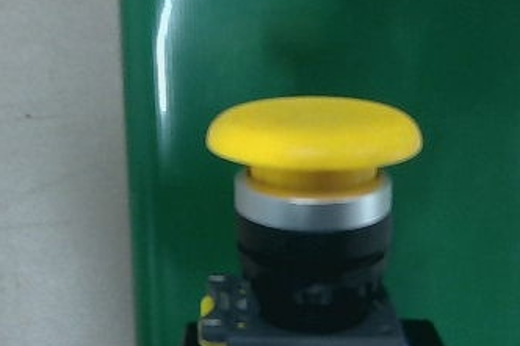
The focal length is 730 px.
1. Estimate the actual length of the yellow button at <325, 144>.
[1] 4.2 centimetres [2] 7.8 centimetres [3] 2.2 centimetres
[1] 4.2 centimetres
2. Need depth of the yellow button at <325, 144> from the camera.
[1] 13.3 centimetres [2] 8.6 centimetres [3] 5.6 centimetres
[1] 13.3 centimetres
